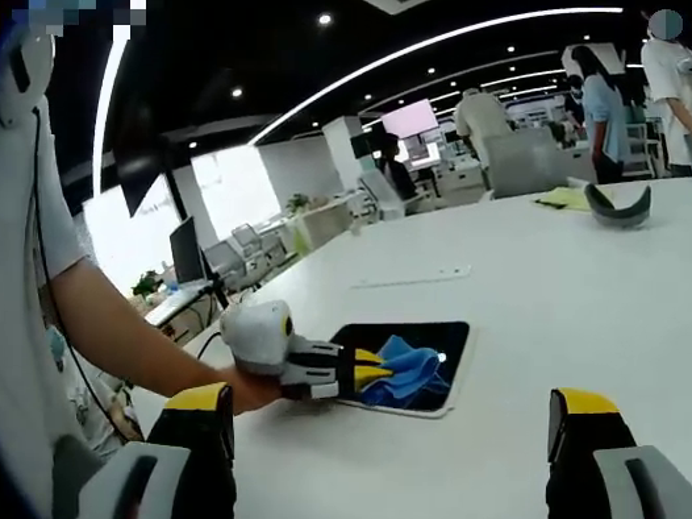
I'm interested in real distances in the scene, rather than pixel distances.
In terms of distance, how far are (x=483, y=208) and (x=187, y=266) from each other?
1.125 meters

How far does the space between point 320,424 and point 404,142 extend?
3.217 m

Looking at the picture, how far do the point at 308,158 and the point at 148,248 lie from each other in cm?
387.1

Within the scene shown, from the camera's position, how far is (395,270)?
0.645 m

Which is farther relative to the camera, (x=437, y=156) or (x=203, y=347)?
(x=437, y=156)

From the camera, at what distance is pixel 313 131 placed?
5856 millimetres

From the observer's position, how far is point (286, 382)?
0.930 feet

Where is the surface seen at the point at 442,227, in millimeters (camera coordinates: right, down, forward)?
(305, -104, 838)

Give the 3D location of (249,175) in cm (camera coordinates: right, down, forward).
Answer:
(-195.5, -165.1, 512.8)

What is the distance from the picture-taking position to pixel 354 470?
0.208 m

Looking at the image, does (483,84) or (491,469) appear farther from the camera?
(483,84)

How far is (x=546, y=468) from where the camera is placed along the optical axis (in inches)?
4.93

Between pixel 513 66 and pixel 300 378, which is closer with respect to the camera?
pixel 300 378

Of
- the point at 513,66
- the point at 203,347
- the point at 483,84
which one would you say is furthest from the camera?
the point at 483,84

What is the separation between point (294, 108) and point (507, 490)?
4.961m

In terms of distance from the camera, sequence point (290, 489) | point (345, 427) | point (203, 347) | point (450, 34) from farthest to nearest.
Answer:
point (450, 34) → point (203, 347) → point (345, 427) → point (290, 489)

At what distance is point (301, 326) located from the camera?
557mm

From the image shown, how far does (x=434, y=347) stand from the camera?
333mm

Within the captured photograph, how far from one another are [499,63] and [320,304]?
6378 millimetres

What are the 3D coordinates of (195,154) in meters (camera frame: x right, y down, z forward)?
(-2.824, -1.907, 4.315)

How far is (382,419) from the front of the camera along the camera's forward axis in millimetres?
260

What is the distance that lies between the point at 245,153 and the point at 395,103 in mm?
3412

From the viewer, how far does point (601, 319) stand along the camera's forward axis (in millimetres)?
224
